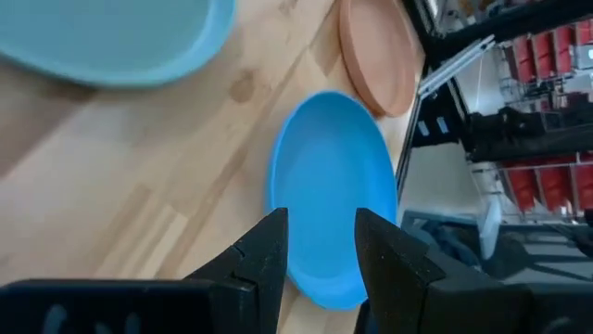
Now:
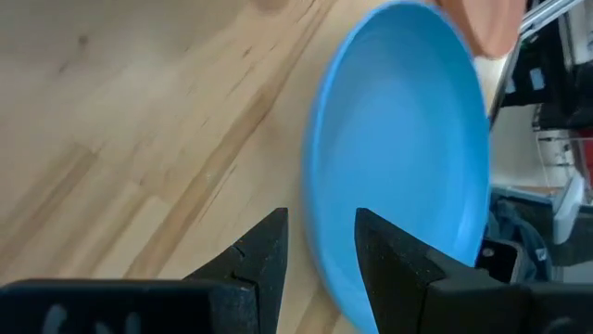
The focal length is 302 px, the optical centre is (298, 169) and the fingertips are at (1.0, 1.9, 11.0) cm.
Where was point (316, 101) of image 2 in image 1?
[272, 152]
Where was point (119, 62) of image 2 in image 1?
[160, 138]
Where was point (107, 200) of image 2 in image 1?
[155, 216]
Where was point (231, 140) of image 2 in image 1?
[221, 179]
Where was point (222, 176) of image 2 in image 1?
[217, 201]
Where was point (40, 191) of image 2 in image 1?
[123, 212]
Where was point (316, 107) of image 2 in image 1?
[272, 155]
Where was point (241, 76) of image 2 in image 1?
[226, 140]
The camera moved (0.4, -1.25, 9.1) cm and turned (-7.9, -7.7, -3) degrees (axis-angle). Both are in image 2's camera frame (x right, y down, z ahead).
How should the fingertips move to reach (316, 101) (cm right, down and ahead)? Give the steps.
Same point in image 1: (272, 152)
Lens distortion: small
Without the rotation = (272, 152) rotated by (7.9, 7.7, 3) degrees = (315, 109)
Disparity in y = 109 - 101 = 8 px, too small to triangulate
Depth ≈ 12.7 cm
Right of the camera = (x - centre x) * depth / focal length = (316 - 298) * 12.7 / 302 = 0.8 cm
Down from the camera = (y - centre y) * depth / focal length = (101 - 169) * 12.7 / 302 = -2.9 cm
From the fingertips = (right, down, depth) - fingertips = (0.8, -2.9, 12.7) - (1.0, 1.9, 11.0) = (-0.2, -4.8, 1.7) cm
Is that point where the fingertips would close? no
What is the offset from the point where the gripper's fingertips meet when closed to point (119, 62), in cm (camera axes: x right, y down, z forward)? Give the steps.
Same point in image 1: (160, 138)
Lens distortion: small
Without the rotation = (160, 138) rotated by (7.9, 7.7, 3) degrees = (207, 92)
Disparity in x = 207 - 119 = 88 px
Pixels from centre = 207 - 298 = -91 px
Depth = (focal length * move right - pixels from centre * move ahead) / disparity = (302 * 0.4 - (-91) * 9.1) / 88 = (120.8 - (-828.1)) / 88 = 948.9 / 88 = 10.8 cm
Right of the camera = (x - centre x) * depth / focal length = (119 - 298) * 10.8 / 302 = -6.4 cm
Down from the camera = (y - centre y) * depth / focal length = (62 - 169) * 10.8 / 302 = -3.8 cm
From the fingertips = (right, down, depth) - fingertips = (-6.4, -3.8, 10.8) - (1.0, 1.9, 11.0) = (-7.4, -5.7, -0.2) cm
Is that point where the fingertips would close? no
